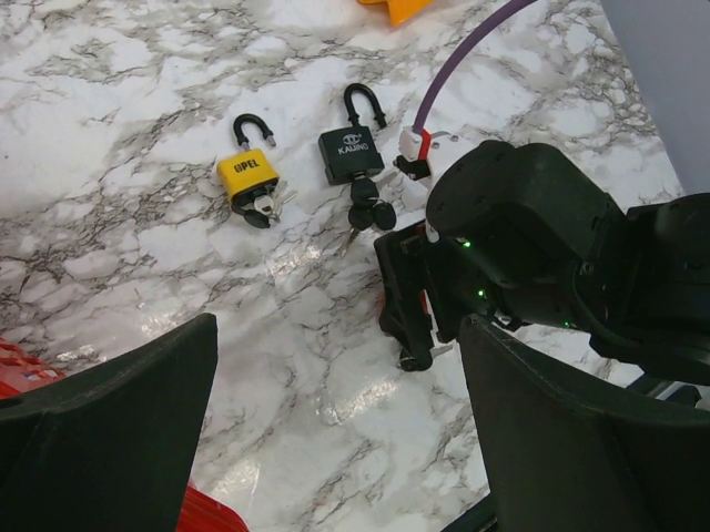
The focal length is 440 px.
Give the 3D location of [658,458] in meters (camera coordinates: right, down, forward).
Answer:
(0.036, 0.023, 0.052)

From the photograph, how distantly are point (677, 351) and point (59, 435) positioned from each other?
22.0 centimetres

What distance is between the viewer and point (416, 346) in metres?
0.345

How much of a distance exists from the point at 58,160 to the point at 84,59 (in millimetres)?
96

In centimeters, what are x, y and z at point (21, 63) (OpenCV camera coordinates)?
(-28.4, -17.5, 36.3)

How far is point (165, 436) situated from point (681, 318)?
202 millimetres

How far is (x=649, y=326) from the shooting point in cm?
19.8

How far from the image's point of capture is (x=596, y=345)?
8.78 inches

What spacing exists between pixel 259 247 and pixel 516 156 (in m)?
0.265

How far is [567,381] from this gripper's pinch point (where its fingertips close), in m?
0.079

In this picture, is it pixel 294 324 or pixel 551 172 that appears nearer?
pixel 551 172

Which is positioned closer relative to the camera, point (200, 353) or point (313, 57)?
point (200, 353)

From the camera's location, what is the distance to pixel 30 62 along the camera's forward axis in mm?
365

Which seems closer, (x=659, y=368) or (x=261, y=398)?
(x=659, y=368)

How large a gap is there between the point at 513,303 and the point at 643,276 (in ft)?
0.247

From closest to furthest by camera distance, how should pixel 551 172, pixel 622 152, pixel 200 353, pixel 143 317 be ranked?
pixel 200 353 → pixel 551 172 → pixel 143 317 → pixel 622 152

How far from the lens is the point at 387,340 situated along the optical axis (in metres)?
0.437

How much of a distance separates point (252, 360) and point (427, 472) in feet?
0.685

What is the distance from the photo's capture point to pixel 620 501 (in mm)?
62

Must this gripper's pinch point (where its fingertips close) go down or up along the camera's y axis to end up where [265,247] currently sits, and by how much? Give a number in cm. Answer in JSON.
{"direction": "up", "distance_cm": 4.1}

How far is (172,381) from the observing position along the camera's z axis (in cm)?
11.2

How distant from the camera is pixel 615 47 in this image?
0.613m

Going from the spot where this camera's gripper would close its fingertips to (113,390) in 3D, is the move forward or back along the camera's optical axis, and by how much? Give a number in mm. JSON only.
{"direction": "back", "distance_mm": 64}

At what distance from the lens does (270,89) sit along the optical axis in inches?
17.04

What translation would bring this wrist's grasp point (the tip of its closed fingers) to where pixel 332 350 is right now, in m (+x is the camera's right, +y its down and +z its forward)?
(-0.018, 0.058, 0.269)

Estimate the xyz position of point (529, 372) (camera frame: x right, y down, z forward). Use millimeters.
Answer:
(37, 22, 93)

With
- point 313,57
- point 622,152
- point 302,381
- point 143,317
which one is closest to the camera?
point 143,317
